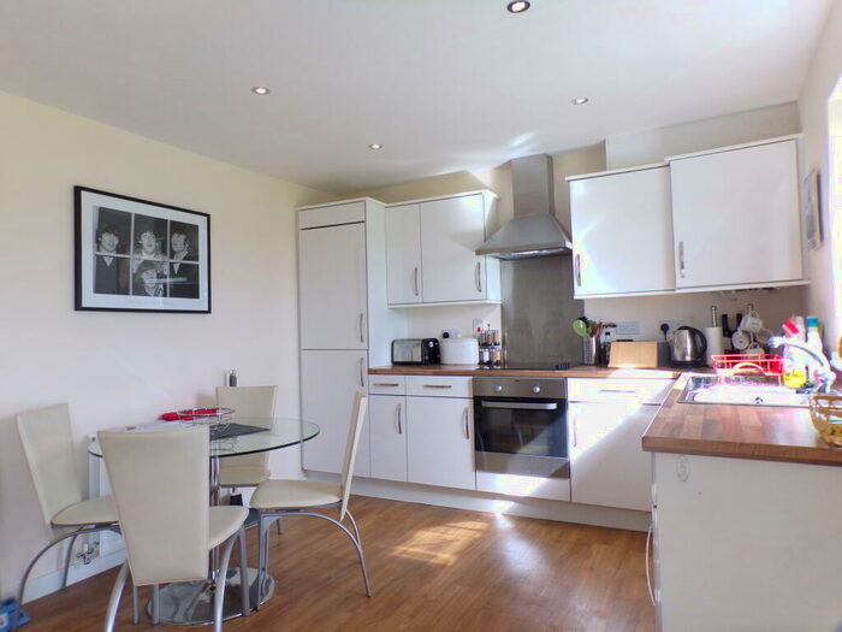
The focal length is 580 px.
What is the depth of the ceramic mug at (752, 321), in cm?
337.7
